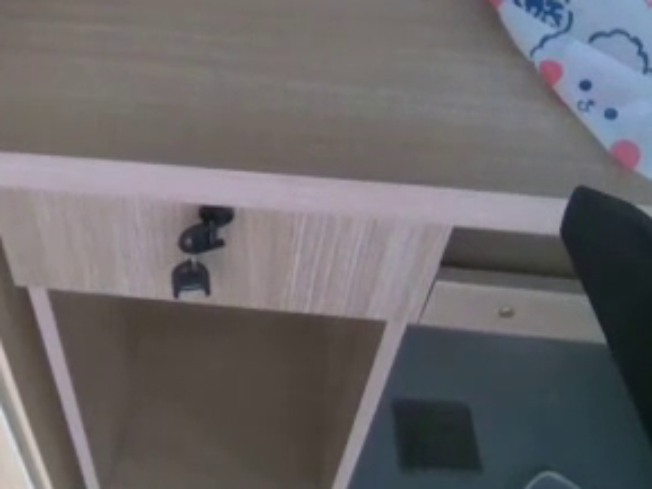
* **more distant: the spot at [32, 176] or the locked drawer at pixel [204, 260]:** the locked drawer at pixel [204, 260]
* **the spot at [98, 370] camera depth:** 74 cm
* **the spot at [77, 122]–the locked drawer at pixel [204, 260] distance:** 12 cm
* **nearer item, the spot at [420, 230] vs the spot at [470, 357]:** the spot at [420, 230]
